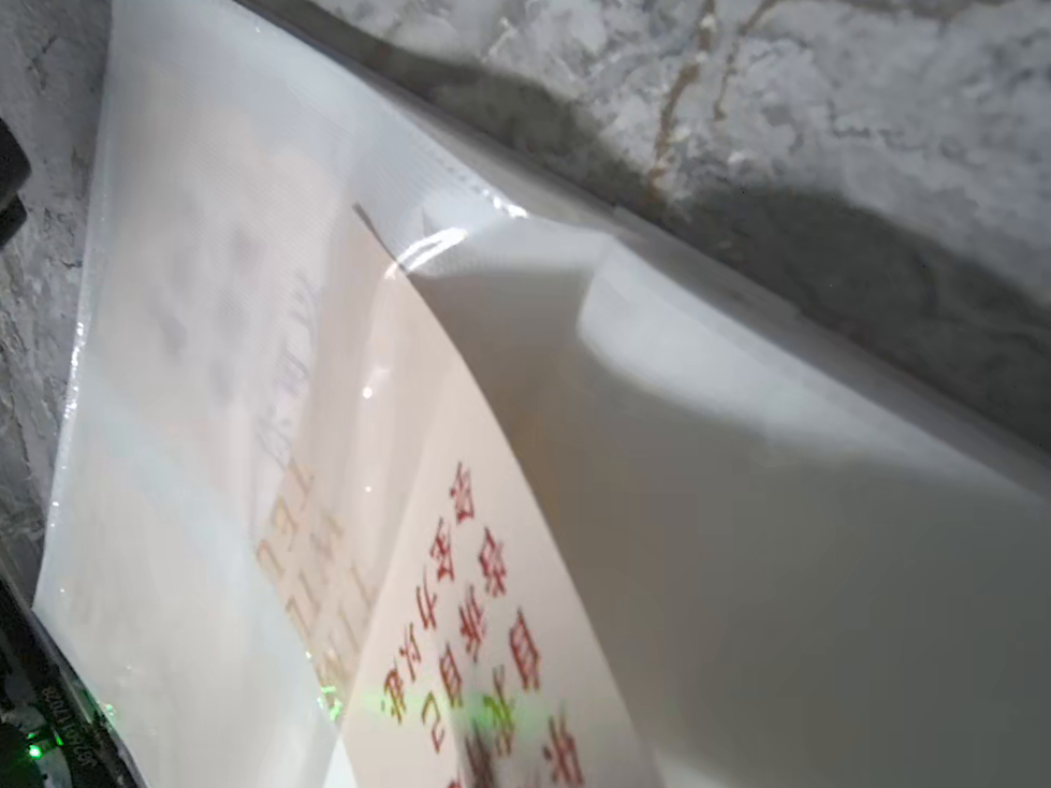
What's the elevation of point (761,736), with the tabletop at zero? 0.018 metres
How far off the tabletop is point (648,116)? 0.000 metres
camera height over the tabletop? 0.120 metres
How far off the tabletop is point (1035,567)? 0.020 metres
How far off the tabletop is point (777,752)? 0.018 metres
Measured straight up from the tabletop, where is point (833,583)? 0.020 metres
